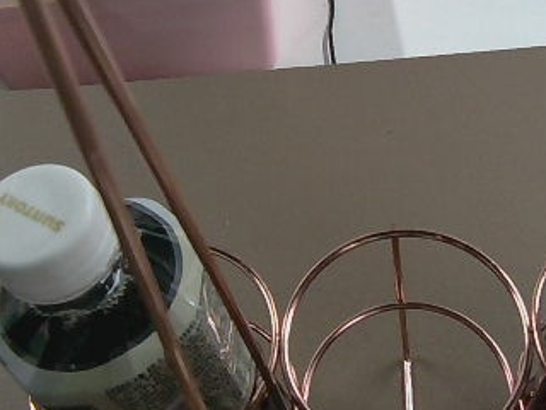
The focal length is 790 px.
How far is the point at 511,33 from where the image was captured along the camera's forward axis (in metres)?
0.652

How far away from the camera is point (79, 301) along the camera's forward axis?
210 mm

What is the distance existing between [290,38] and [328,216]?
0.284 meters

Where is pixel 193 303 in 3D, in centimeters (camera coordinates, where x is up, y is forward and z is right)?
(-2.7, 22.5, -2.1)

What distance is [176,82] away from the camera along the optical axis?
1.723 feet

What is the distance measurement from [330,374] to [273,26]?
33.5 cm

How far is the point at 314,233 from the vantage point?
44.1 cm

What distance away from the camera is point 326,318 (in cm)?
41.0

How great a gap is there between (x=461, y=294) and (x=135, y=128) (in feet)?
0.962

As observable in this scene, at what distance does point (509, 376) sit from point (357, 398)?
8.8 cm

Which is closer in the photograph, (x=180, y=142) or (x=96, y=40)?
(x=96, y=40)

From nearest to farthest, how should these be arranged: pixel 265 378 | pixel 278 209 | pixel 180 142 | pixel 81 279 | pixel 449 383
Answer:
pixel 81 279, pixel 265 378, pixel 449 383, pixel 278 209, pixel 180 142

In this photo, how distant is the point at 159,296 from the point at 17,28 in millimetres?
514

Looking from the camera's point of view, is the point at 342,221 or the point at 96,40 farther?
the point at 342,221

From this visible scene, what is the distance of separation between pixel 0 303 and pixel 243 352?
0.079 metres

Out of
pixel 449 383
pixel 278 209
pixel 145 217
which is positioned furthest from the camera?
pixel 278 209

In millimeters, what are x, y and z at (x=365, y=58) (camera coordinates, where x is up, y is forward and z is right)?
(123, 659, 78)

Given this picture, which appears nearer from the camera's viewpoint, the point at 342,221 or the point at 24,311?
the point at 24,311

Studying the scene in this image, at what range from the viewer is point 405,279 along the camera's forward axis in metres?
0.416

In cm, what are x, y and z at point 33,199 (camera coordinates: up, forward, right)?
(0.2, 20.0, -5.7)

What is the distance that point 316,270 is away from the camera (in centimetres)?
30.1

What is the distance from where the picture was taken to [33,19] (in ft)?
0.347

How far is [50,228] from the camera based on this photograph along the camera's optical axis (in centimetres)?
19.5
